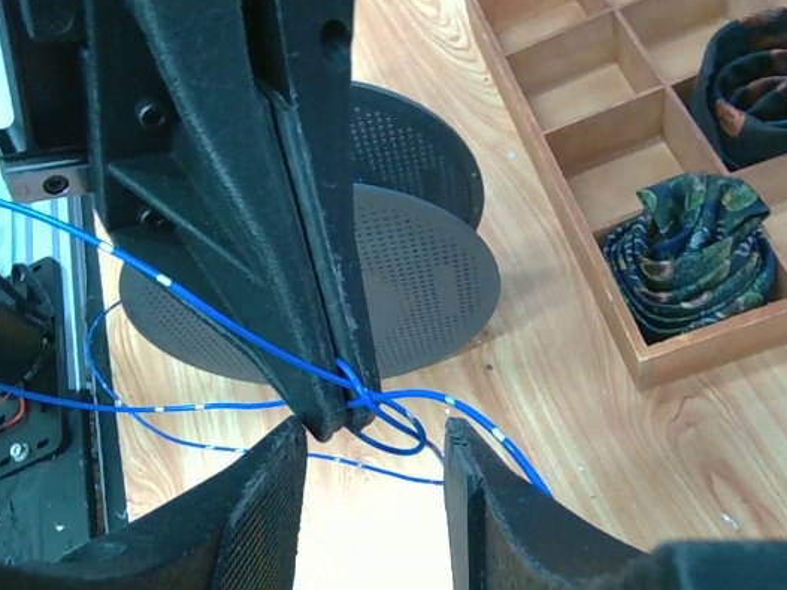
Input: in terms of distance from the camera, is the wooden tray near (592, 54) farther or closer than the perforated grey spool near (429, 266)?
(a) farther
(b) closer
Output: a
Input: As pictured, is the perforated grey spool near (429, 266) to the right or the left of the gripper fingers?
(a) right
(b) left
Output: a
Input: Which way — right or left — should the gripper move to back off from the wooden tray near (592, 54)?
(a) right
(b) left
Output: b
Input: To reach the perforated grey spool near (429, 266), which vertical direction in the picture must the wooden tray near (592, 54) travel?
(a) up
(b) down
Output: b
